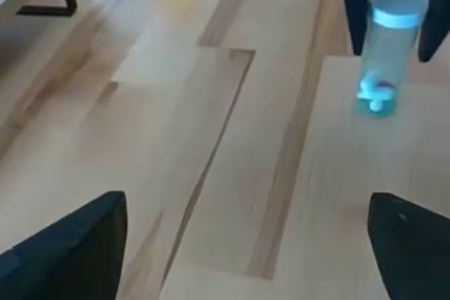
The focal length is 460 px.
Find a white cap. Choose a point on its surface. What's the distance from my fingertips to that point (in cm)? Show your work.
Where the fingertips would meet: pixel (250, 211), depth: about 11.0 cm
White cap: pixel (396, 2), depth: about 20.7 cm
Forward = object depth - fingertip depth = 20.7 - 11.0 = 9.7 cm
Right of the fingertips: about 7.6 cm
Down from the fingertips: about -7.8 cm
Total distance = sqrt(forward^2 + right^2 + down^2) = sqrt(9.7^2 + 7.6^2 + (-7.8)^2) = 14.6 cm
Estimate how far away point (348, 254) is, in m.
0.19
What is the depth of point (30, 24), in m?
0.37
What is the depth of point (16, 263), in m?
0.07
